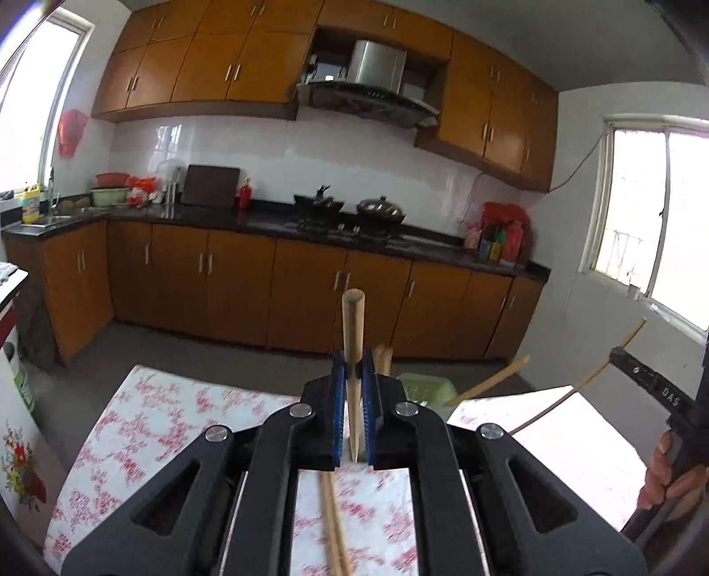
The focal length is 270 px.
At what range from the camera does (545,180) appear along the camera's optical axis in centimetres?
168.9

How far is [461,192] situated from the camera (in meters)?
2.019

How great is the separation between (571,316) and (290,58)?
249.7cm

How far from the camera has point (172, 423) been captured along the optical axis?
1.096 ft

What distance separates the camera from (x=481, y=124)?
1480 mm

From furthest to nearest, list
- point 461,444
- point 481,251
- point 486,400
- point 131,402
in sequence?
point 481,251 → point 486,400 → point 131,402 → point 461,444

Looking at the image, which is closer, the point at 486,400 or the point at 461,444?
the point at 461,444

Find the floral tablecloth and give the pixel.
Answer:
(132,425)

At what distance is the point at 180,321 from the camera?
1435mm

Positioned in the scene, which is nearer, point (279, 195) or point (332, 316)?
point (332, 316)

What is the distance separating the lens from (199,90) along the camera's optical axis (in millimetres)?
1139

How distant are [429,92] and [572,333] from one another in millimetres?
2014

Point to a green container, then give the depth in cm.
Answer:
(427,389), 38.8 cm

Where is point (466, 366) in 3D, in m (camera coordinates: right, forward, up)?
(0.858, 1.902, -0.598)

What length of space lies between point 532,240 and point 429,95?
139.5 centimetres

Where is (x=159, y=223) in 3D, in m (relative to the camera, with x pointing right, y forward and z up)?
(-1.076, 1.209, 0.356)

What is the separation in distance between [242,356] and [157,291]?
0.666 m

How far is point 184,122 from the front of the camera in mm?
1492

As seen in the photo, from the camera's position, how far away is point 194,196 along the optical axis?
162.9 centimetres
